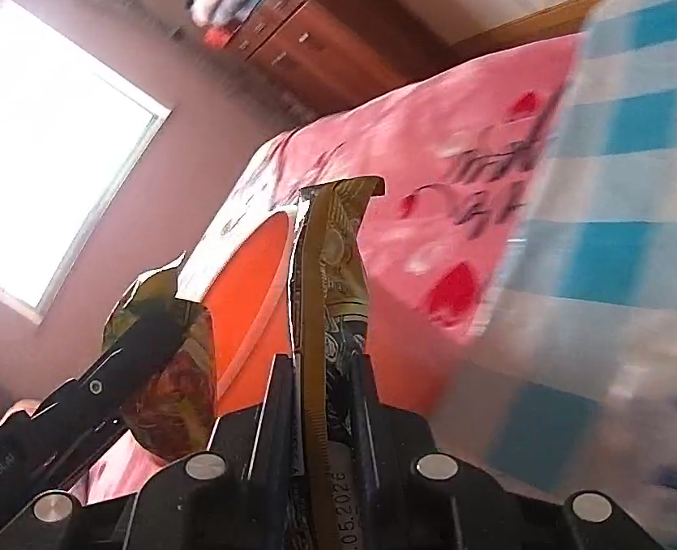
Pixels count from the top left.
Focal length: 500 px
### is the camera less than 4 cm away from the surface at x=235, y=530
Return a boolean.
false

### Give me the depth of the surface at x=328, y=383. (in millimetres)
around 118 mm

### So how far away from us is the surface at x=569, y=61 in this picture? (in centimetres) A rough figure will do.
around 56 cm

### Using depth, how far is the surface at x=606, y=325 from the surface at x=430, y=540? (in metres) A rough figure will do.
around 0.23 m

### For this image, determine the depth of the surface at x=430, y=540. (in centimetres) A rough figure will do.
around 7 cm

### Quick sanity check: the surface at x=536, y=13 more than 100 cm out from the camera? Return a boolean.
true

